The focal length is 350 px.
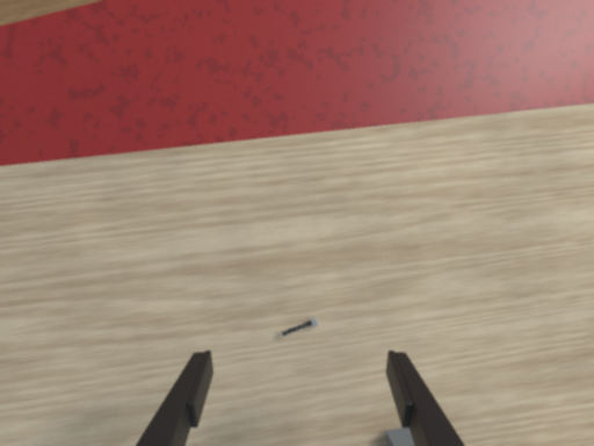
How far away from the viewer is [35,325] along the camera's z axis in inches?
6.77

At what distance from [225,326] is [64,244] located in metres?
0.090

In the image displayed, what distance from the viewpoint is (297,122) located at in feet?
0.601

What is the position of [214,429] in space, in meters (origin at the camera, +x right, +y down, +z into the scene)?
(-0.042, 0.105, 0.178)

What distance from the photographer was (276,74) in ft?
0.599

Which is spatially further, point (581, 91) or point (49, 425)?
point (581, 91)

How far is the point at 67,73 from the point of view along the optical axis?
0.574 feet

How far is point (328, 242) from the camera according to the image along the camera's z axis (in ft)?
0.601

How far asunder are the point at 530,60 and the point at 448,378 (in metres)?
0.180

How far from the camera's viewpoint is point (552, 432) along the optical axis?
0.627 ft

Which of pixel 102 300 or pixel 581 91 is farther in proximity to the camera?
pixel 581 91

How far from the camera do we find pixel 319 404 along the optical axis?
18.2 cm

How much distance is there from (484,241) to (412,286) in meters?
0.047

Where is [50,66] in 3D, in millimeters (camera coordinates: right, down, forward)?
(-124, -78, 174)

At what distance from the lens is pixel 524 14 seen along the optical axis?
0.193 meters

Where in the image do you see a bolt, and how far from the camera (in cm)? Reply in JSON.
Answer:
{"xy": [301, 326], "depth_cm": 17.8}

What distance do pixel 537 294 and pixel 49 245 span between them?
0.258 metres
